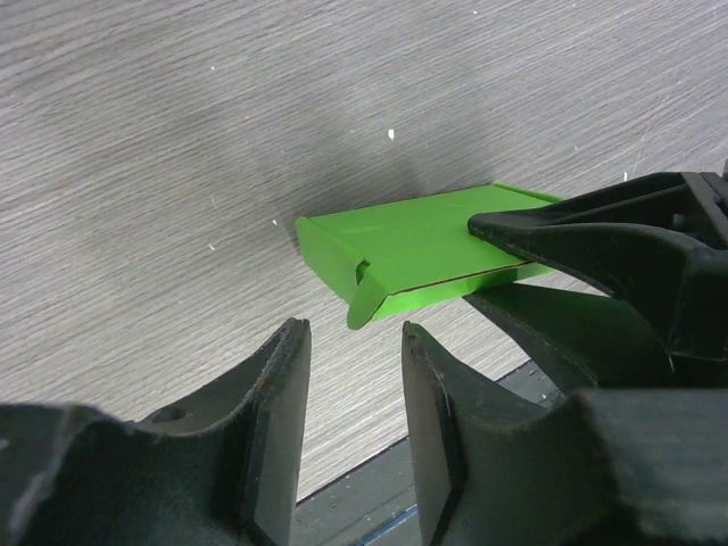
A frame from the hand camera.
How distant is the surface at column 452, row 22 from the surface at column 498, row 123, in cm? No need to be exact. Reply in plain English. Straight-line distance, the surface at column 498, row 123 to the surface at column 452, row 22: 6 cm.
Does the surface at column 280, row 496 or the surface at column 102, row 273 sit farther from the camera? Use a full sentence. Of the surface at column 280, row 496 and the surface at column 102, row 273, the more distant from the viewpoint is the surface at column 102, row 273.
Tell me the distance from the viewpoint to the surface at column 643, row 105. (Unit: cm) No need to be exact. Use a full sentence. The distance between the lens and the surface at column 643, row 105 is 30 cm.
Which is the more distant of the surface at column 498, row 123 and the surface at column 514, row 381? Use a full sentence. As for the surface at column 498, row 123 and the surface at column 514, row 381, the farther away is the surface at column 514, row 381.
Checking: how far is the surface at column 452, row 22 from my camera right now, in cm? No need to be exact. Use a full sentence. The camera sees the surface at column 452, row 22 at a depth of 24 cm.
